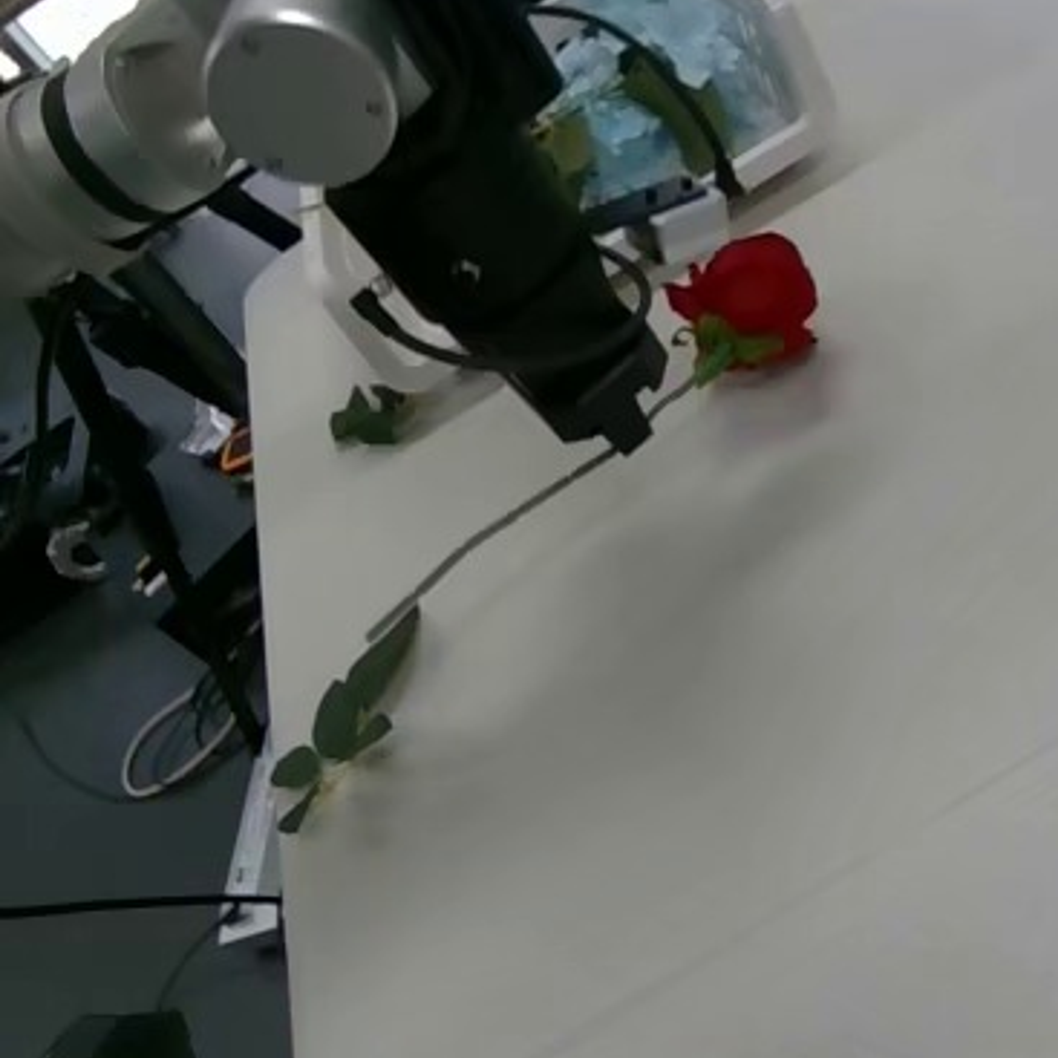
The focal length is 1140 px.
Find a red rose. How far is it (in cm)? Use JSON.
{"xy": [748, 304], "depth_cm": 63.6}
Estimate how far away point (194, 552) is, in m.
2.040
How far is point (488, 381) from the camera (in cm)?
80.2
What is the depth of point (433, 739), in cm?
60.0
